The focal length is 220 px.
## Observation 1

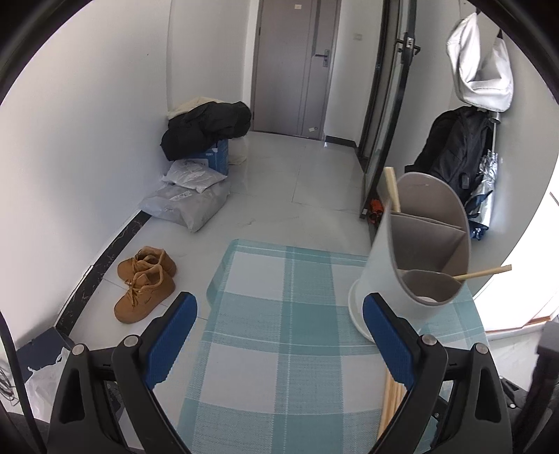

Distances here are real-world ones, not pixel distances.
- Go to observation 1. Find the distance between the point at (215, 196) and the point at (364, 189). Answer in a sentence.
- distance from the point at (215, 196) to the point at (364, 189) is roughly 96 centimetres
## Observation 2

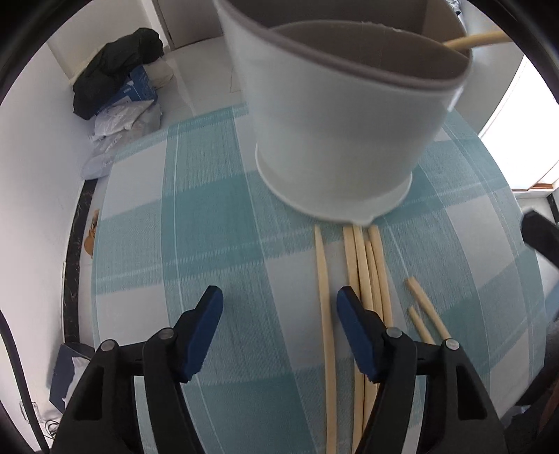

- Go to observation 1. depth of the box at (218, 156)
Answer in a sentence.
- The box at (218, 156) lies at roughly 116 centimetres from the camera.
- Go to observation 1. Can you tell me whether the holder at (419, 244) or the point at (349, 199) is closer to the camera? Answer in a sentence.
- Between the holder at (419, 244) and the point at (349, 199), the one more in the foreground is the holder at (419, 244).
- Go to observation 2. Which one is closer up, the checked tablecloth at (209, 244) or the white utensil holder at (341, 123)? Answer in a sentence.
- The nearer to the camera, of the checked tablecloth at (209, 244) and the white utensil holder at (341, 123), is the white utensil holder.
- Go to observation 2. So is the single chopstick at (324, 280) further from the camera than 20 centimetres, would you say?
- No
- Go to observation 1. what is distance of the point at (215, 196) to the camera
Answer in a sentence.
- The point at (215, 196) lies at roughly 103 centimetres from the camera.
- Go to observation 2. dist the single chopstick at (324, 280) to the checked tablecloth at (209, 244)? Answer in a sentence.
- The 3D distance between the single chopstick at (324, 280) and the checked tablecloth at (209, 244) comes to 8 centimetres.
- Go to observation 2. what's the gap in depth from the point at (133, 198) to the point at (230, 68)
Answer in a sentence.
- The distance from the camera to the point at (230, 68) minus the distance to the point at (133, 198) comes out to 84 centimetres.
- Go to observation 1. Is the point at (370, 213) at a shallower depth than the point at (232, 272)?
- No
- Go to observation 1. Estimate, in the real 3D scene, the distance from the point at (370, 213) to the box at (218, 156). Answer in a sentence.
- The Euclidean distance from the point at (370, 213) to the box at (218, 156) measures 92 centimetres.
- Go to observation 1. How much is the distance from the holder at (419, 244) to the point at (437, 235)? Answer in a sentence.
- Going straight from the holder at (419, 244) to the point at (437, 235) covers 2 centimetres.
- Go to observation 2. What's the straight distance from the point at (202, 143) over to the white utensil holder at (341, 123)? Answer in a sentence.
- Taking depth into account, the point at (202, 143) and the white utensil holder at (341, 123) are 15 centimetres apart.
